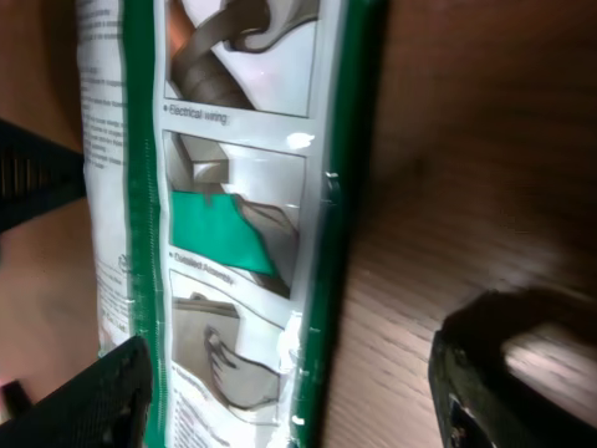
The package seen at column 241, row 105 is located 67 mm from the end effector's fingertips.
